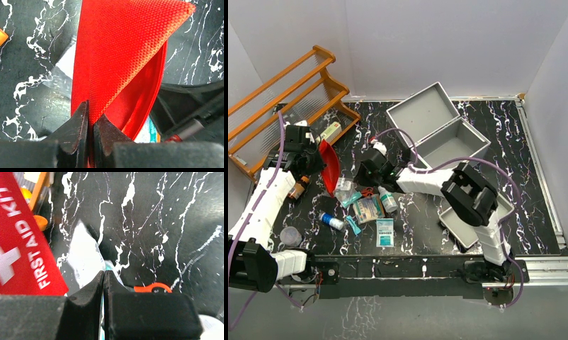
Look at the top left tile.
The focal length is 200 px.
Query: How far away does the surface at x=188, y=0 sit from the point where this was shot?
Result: 328 millimeters
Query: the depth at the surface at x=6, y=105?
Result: 275 millimeters
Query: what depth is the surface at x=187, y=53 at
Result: 350 millimeters
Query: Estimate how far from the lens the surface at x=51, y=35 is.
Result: 273 millimeters
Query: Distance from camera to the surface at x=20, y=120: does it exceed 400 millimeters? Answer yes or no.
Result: no
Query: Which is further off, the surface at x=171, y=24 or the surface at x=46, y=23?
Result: the surface at x=46, y=23
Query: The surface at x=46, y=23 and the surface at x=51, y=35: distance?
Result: 18 millimeters
